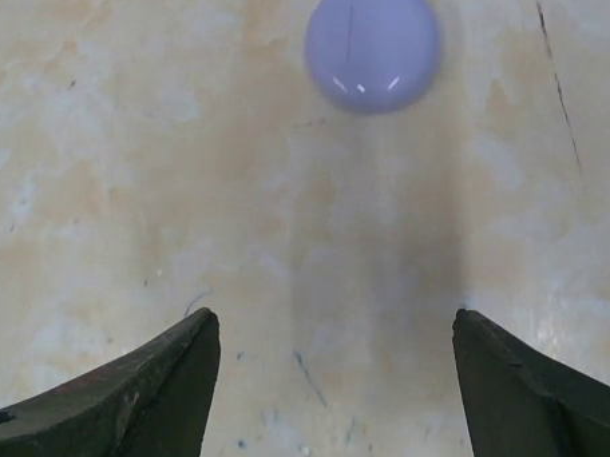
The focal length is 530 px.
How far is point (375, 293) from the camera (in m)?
0.203
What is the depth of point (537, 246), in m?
0.195
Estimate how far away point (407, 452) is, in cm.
20.0
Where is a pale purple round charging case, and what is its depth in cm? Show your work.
Position in the image: (373, 31)
Edge pixels: (305, 44), (440, 44)
Apparent size = 440 - 305 = 135 px
True size ≈ 4.9 cm
Depth = focal length * true size / apparent size = 530 * 4.9 / 135 = 19.2 cm
